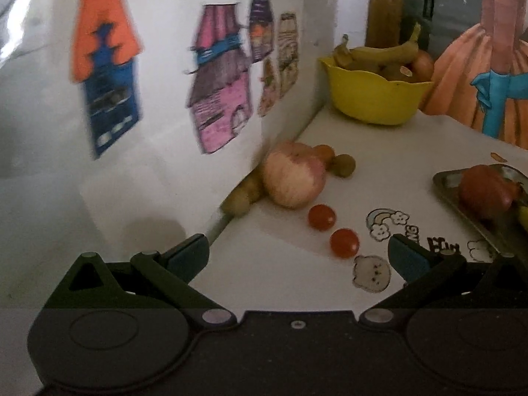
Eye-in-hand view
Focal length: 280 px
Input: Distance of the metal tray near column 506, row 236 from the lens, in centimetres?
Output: around 25.2 cm
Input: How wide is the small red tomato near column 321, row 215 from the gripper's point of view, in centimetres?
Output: around 2.6 cm
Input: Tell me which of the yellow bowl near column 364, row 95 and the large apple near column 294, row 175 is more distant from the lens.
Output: the yellow bowl
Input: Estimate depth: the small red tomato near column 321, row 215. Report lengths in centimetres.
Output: around 25.1 cm
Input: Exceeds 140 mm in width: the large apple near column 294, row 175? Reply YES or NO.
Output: NO
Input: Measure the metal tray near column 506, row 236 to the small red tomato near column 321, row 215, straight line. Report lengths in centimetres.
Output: around 22.8 cm
